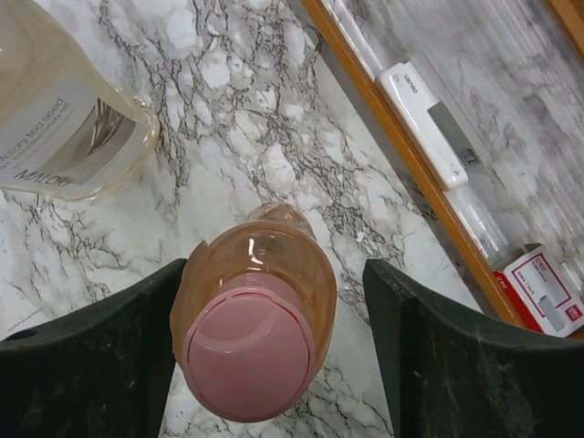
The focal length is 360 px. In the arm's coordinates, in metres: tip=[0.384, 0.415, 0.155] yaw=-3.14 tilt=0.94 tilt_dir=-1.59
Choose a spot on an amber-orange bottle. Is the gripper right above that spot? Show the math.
Amber-orange bottle: at (260, 301)
Spot straight below the gripper: (277, 264)
Offset right in the picture ≈ -0.005 m
Offset up in the picture ≈ -0.004 m
Picture right, in the arm's axes = (cos(yaw), sin(yaw)) = (cos(-3.14), sin(-3.14)) = (-1.000, -0.002)
Picture up, in the arm's axes = (-sin(yaw), cos(yaw)) = (0.002, -1.000)
Move = offset right × picture right + offset up × picture up = -0.005 × (-1.000, -0.002) + (-0.004) × (0.002, -1.000) = (0.005, 0.004) m
Goal = tip + move = (0.384, 0.415) + (0.005, 0.004) = (0.389, 0.419) m
Distance to move = √(0.005² + 0.004²) = 0.006 m
Lined up (within 0.02 m)? 0.006 < 0.02, so yes
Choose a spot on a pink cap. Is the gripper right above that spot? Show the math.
Pink cap: at (245, 360)
Spot straight below the gripper: (277, 264)
Offset right in the picture ≈ -0.008 m
Offset up in the picture ≈ -0.017 m
Picture right, in the arm's axes = (cos(yaw), sin(yaw)) = (cos(-3.14), sin(-3.14)) = (-1.000, -0.002)
Picture up, in the arm's axes = (-sin(yaw), cos(yaw)) = (0.002, -1.000)
Move = offset right × picture right + offset up × picture up = -0.008 × (-1.000, -0.002) + (-0.017) × (0.002, -1.000) = (0.008, 0.017) m
Goal = tip + move = (0.384, 0.415) + (0.008, 0.017) = (0.392, 0.432) m
Distance to move = √(0.008² + 0.017²) = 0.019 m
Lined up (within 0.02 m)? 0.019 < 0.02, so yes
